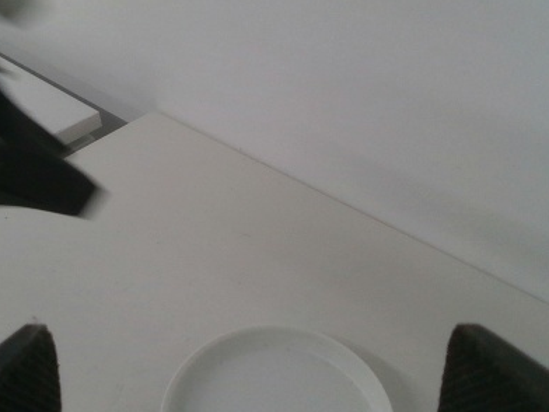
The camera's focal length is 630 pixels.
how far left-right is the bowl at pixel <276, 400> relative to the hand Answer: Right by 4.2 cm
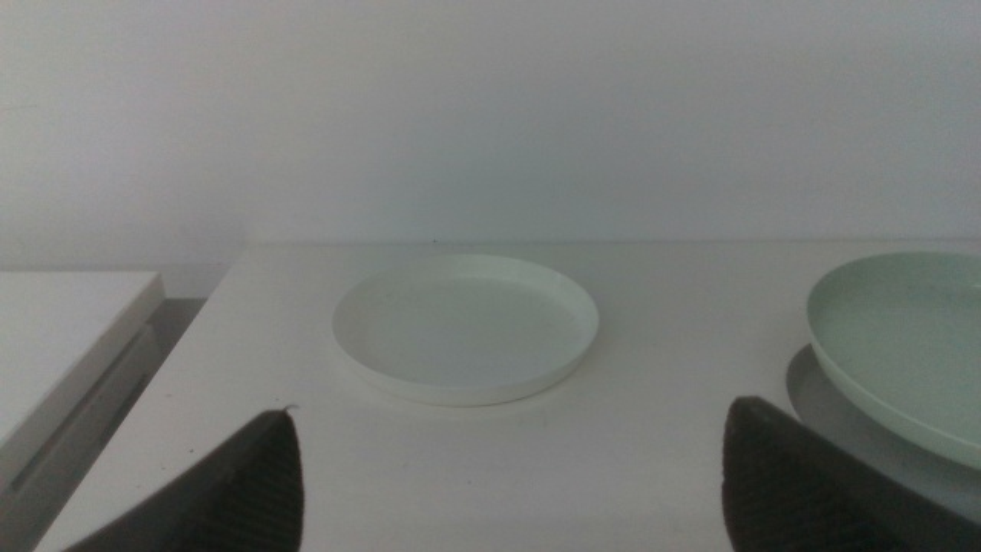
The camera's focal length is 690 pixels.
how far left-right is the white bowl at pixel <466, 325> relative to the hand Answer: Left by 2.0 cm
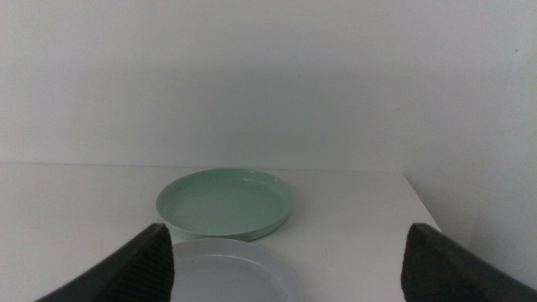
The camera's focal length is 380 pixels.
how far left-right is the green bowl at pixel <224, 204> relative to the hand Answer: Left by 7.2 cm
